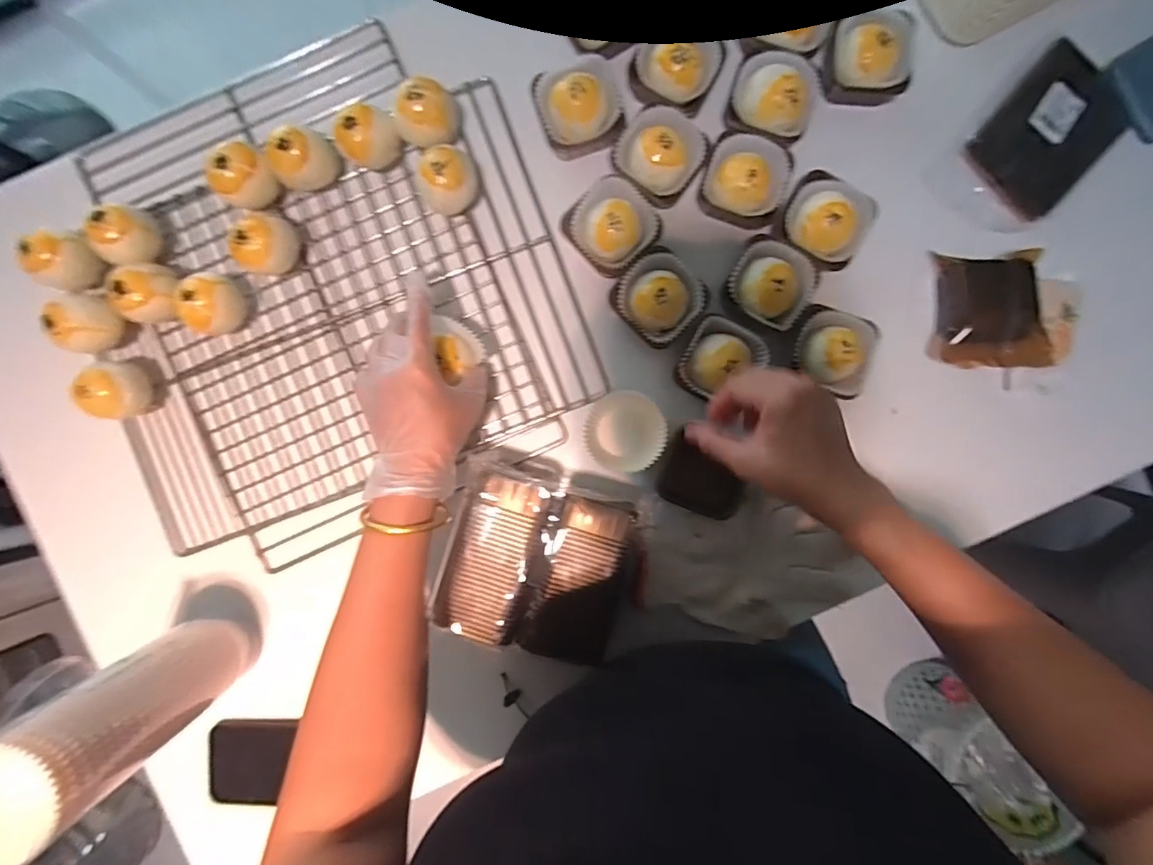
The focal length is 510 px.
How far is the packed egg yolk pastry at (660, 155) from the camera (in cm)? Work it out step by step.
Endpoints: (691, 119), (634, 184)
Actual size ≈ 7.6 cm
Apparent size = sqrt((691 - 634)^2 + (184 - 119)^2) = 86 px
Distance from the camera = focal length * actual size / apparent size = 510 * 7.6 / 86 = 45.1 cm
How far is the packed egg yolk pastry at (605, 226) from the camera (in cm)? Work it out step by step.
Endpoints: (581, 255), (643, 196)
Actual size ≈ 7.7 cm
Apparent size = sqrt((643 - 581)^2 + (255 - 196)^2) = 86 px
Distance from the camera = focal length * actual size / apparent size = 510 * 7.7 / 86 = 45.7 cm
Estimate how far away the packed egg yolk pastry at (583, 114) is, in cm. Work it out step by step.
Endpoints: (564, 68), (597, 150)
Actual size ≈ 7.9 cm
Apparent size = sqrt((597 - 564)^2 + (150 - 68)^2) = 88 px
Distance from the camera = focal length * actual size / apparent size = 510 * 7.9 / 88 = 45.8 cm
